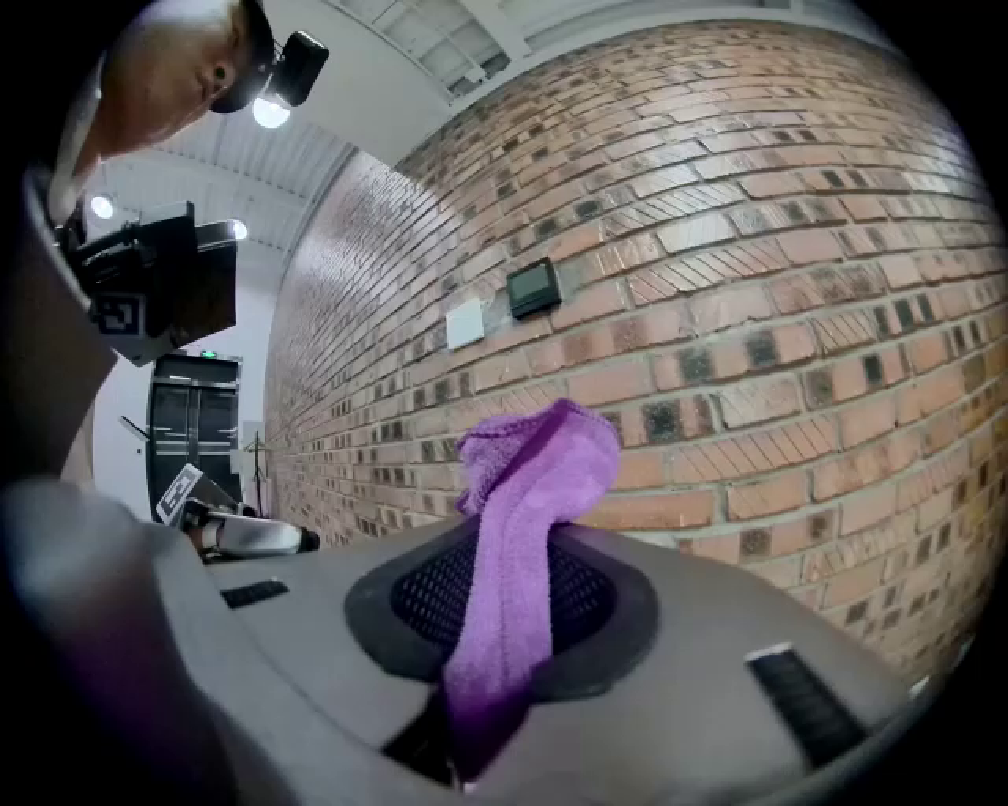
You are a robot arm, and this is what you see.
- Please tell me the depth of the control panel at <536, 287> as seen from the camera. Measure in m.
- 0.375 m
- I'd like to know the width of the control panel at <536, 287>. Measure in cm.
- 8.5 cm
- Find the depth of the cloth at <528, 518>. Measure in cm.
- 8.4 cm
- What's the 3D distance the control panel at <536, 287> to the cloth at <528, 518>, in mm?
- 374 mm
